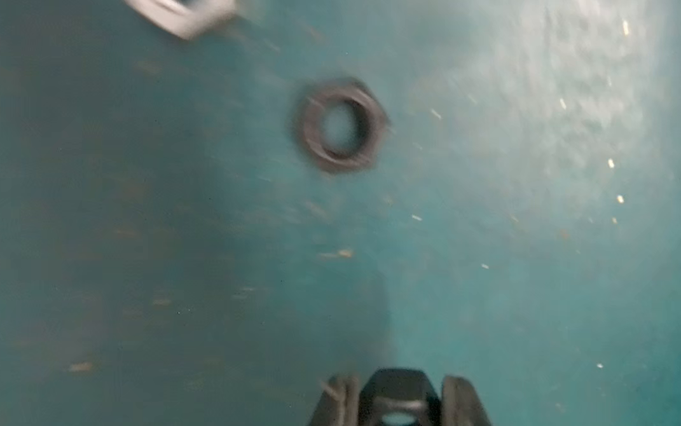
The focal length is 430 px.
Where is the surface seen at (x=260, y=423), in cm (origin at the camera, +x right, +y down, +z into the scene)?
(-2.3, 6.0, 14.6)

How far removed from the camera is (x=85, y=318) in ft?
0.46

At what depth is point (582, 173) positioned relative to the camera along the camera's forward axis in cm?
11.1

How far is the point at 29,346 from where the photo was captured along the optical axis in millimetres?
145

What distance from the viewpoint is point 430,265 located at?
0.408 feet

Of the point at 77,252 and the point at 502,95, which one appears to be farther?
the point at 77,252

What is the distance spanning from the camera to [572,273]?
0.12m

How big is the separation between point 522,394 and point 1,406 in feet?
0.52

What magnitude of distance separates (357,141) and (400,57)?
0.02m

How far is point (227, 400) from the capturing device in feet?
0.47

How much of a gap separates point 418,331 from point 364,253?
0.03 m

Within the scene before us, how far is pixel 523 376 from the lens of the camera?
13.3 centimetres

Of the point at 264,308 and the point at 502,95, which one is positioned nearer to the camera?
the point at 502,95

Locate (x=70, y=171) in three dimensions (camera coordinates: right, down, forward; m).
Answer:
(-0.071, -0.011, 0.127)

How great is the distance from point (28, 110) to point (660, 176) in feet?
0.57

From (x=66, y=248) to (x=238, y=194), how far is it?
0.05 m

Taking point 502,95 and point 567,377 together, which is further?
point 567,377

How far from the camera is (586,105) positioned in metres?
0.11

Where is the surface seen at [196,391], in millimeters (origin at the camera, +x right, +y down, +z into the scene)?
(-42, 49, 144)

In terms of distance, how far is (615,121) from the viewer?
0.349 feet

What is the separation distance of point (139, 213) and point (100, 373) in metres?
0.05
